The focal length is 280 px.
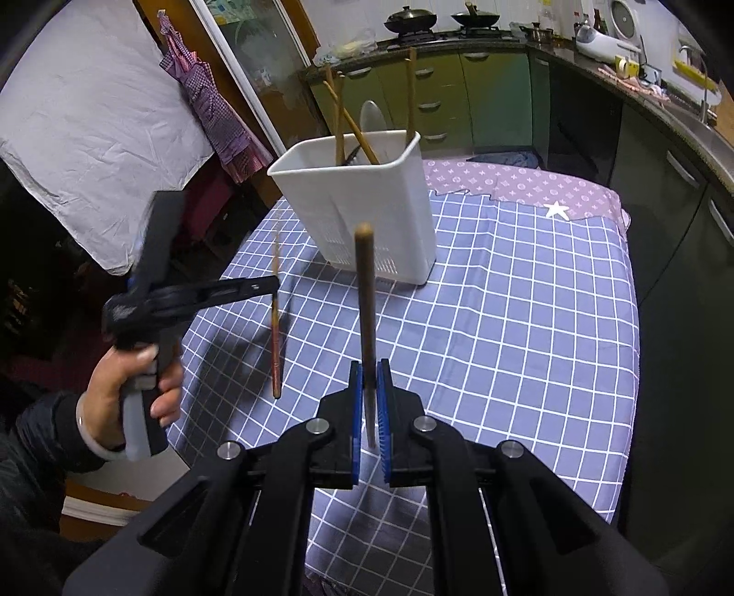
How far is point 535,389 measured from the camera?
0.213 m

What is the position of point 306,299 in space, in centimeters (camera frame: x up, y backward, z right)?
(0.5, -35.5, -7.4)

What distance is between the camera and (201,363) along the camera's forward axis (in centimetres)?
35.5

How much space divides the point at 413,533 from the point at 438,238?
32.6 cm

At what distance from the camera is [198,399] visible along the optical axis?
32.1 cm

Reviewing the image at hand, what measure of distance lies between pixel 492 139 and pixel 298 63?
4.197 ft

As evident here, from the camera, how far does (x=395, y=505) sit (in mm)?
197

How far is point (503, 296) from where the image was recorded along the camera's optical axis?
0.892ft

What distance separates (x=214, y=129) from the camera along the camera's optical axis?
37.37 inches

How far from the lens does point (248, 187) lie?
138.4 cm

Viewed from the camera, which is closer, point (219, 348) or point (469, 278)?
point (469, 278)

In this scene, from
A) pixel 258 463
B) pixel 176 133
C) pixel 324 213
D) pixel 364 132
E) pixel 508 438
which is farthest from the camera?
pixel 176 133

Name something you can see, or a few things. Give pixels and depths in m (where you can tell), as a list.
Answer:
- blue checked cloth (528,312): 0.254 m
- purple patterned strip (519,184): 0.355 m
- white utensil holder (367,202): 0.226 m
- red-ended chopstick (275,339): 0.326 m
- darker brown chopstick (366,294)

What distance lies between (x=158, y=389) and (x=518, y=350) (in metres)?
0.313

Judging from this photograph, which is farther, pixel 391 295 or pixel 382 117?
pixel 391 295

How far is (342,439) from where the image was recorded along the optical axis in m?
0.078

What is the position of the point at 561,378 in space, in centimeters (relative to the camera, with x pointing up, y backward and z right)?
(-7.0, -20.8, 18.2)

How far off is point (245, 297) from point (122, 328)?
0.096 meters
